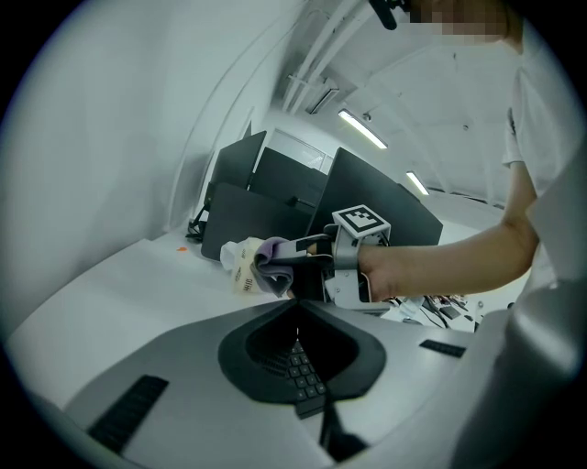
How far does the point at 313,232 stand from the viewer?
0.324 m

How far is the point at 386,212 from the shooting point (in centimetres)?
34.8

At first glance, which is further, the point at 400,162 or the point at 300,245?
the point at 400,162

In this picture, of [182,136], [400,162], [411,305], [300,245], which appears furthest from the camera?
[400,162]

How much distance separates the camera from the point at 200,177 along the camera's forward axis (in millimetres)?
740

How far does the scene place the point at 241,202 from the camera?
0.383m

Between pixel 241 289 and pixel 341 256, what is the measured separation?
297mm

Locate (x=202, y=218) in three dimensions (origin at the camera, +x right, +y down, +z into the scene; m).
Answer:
(-0.561, -0.089, 0.740)

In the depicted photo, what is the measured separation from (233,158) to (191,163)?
244mm

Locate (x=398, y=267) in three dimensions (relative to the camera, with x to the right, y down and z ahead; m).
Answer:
(0.119, 0.039, 0.136)

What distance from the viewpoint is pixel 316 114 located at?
2393mm

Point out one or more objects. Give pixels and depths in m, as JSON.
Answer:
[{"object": "monitor", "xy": [385, 198], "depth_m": 0.341}]

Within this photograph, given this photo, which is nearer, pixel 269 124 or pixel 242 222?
pixel 242 222

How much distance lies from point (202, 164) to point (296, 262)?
887 millimetres

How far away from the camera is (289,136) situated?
7.933 ft

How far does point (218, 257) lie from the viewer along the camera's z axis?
395 mm

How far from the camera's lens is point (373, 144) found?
9.584 ft

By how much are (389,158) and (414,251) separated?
174.22 inches
